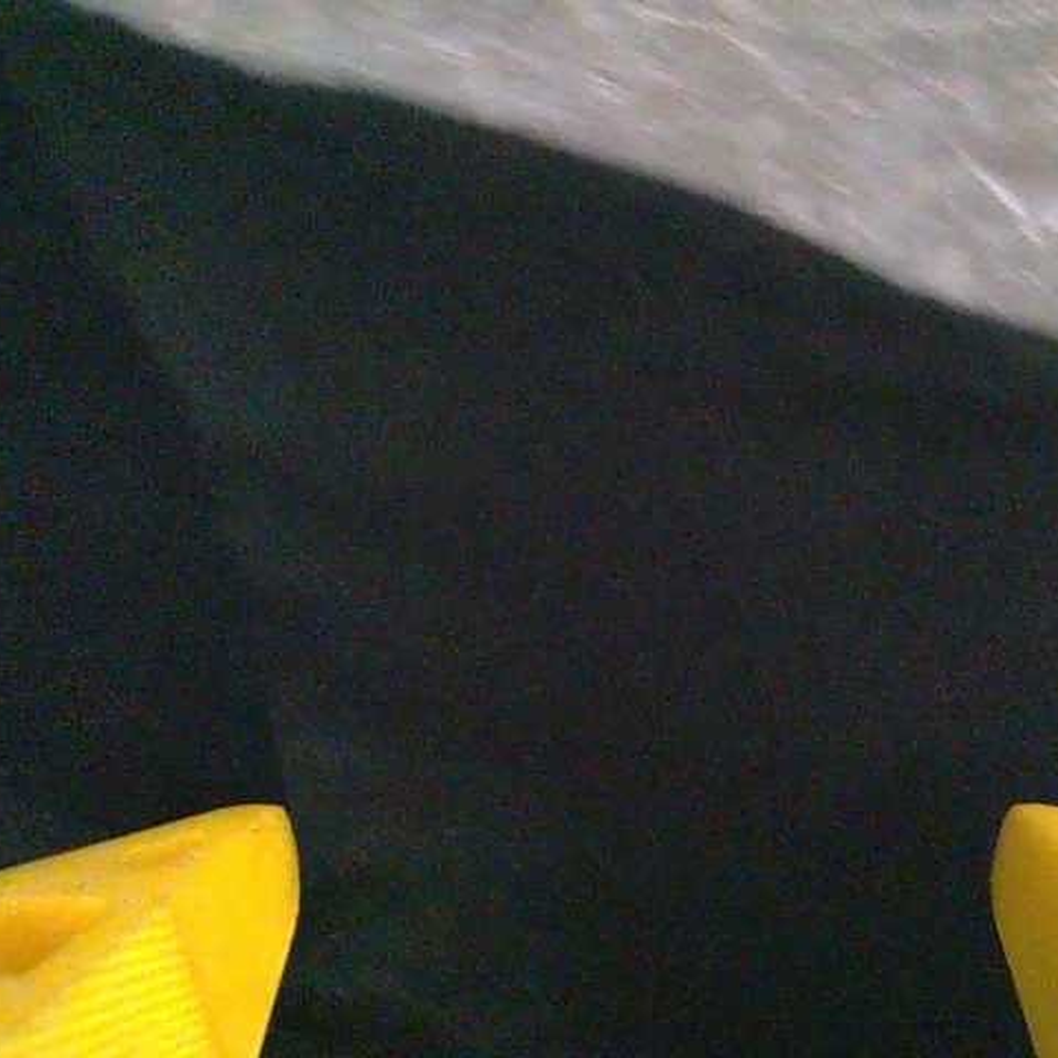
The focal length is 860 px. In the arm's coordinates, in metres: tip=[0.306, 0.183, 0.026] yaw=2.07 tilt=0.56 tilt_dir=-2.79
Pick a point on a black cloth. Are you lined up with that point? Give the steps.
Black cloth: at (646, 589)
Where the gripper would land: (638, 820)
Offset right in the picture ≈ 0.001 m
Offset up in the picture ≈ 0.028 m
Picture right, in the arm's axes = (cos(yaw), sin(yaw)) = (cos(2.07), sin(2.07)) = (-0.479, 0.878)
Picture up, in the arm's axes = (-sin(yaw), cos(yaw)) = (-0.878, -0.479)
Move = offset right · picture right + offset up · picture up = 0.001 · (-0.479, 0.878) + 0.028 · (-0.878, -0.479) = (-0.025, -0.013) m
Target = tip + move = (0.306, 0.183) + (-0.025, -0.013) = (0.281, 0.170) m
Distance to move = √((-0.025)² + (-0.013)²) = 0.028 m
Lined up (within 0.02 m)? 0.028 ≥ 0.02, so no
